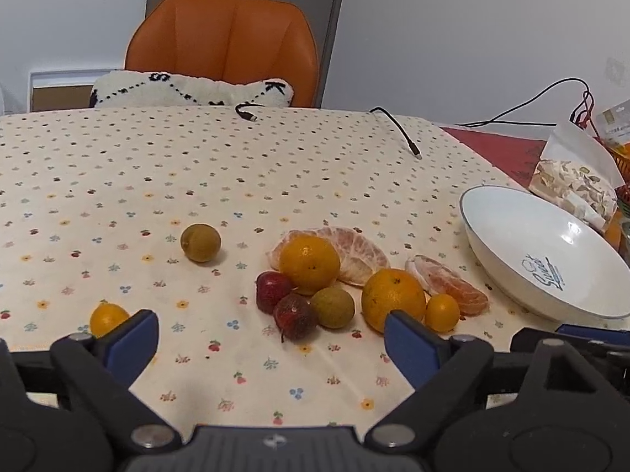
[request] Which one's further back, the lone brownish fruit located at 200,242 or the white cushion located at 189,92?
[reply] The white cushion is the more distant one.
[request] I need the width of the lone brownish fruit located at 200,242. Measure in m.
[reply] Best guess: 0.028 m.
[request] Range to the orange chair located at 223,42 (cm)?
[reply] Roughly 99.3 cm from the viewpoint.
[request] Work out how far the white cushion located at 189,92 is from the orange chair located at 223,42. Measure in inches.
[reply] Around 7.7 in, point to point.
